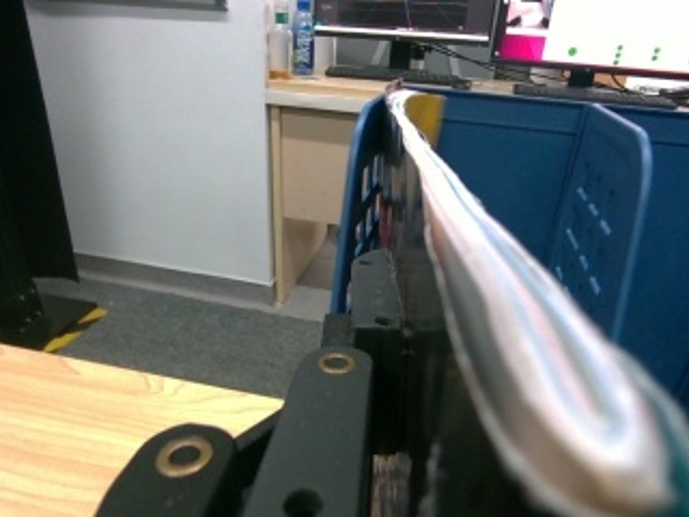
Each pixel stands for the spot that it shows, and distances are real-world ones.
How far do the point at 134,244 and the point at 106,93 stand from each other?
50.4 centimetres

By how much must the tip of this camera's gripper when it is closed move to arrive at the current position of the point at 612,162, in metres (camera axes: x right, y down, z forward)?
(0.077, -0.041, 0.041)

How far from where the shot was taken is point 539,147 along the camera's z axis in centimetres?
20.5

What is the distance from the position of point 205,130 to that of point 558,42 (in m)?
1.11

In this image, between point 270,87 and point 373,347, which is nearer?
point 373,347

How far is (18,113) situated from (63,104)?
27.5 centimetres

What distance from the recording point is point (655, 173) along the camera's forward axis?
0.20 meters

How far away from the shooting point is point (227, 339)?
1446 mm

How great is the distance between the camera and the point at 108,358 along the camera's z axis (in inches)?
52.91

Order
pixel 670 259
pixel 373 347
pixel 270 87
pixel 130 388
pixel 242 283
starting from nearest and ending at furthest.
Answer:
pixel 373 347 < pixel 670 259 < pixel 130 388 < pixel 270 87 < pixel 242 283

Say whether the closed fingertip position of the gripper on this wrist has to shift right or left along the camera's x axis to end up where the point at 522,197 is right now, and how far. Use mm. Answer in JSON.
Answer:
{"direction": "right", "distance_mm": 70}

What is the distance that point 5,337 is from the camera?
55.34 inches

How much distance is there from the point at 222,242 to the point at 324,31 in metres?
0.80

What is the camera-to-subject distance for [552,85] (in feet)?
4.95

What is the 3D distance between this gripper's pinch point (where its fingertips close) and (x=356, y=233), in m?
0.05

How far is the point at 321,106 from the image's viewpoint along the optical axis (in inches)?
50.58

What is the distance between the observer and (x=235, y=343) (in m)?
1.43

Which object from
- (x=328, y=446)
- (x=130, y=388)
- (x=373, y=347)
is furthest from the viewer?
(x=130, y=388)

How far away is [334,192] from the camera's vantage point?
142.4cm

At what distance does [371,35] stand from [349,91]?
1.343 feet

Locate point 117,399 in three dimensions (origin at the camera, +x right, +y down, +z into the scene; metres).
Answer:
(-0.194, 0.121, 0.402)

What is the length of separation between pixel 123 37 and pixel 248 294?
2.813ft

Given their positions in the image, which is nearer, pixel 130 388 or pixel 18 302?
pixel 130 388

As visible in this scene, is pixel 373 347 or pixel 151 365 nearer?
pixel 373 347

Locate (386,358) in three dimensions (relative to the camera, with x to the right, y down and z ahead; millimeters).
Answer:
(8, 18, 86)

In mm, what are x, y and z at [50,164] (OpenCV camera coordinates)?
(-797, -254, 1285)

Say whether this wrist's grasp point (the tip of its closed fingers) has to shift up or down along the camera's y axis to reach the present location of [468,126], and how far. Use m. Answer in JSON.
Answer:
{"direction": "up", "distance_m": 0.068}
